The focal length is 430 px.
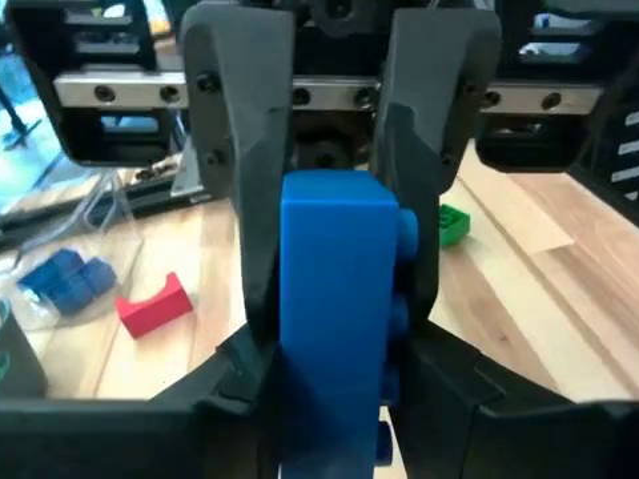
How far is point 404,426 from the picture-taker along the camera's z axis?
3.34 inches

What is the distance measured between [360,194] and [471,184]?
44.6 centimetres

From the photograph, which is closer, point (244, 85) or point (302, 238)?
point (302, 238)

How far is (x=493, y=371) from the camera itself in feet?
0.223

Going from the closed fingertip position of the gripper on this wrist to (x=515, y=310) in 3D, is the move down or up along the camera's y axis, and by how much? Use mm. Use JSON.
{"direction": "down", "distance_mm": 34}

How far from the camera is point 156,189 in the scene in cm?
60.3

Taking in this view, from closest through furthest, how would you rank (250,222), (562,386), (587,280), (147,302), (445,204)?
(250,222) < (562,386) < (587,280) < (147,302) < (445,204)

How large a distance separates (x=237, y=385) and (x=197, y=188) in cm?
53.5

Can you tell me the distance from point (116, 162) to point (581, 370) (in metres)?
0.297

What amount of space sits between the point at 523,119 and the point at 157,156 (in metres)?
0.130

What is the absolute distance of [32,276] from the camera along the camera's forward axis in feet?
1.407

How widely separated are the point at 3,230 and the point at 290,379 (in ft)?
2.195

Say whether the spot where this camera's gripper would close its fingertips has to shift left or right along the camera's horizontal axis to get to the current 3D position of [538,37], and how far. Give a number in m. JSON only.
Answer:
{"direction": "right", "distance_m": 0.064}

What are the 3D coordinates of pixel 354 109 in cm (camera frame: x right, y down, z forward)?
(1.1, -4.3, 14.3)

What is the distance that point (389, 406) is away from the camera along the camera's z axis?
0.089 meters

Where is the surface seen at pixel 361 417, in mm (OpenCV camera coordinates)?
(8, 32, 78)

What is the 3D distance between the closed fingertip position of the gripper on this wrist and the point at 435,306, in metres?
0.260

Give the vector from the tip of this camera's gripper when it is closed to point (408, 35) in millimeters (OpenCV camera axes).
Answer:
(19, -73, 3)

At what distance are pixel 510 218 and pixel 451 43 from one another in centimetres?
34.6

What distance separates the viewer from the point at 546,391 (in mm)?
62

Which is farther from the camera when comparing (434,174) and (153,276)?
(153,276)

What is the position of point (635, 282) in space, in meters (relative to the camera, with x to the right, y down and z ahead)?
(0.237, 0.033, 0.333)

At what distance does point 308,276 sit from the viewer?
72mm

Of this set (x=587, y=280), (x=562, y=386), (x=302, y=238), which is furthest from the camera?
(x=587, y=280)

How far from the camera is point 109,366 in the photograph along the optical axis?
36.3 centimetres

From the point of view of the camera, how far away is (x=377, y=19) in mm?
129

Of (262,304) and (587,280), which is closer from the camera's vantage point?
(262,304)
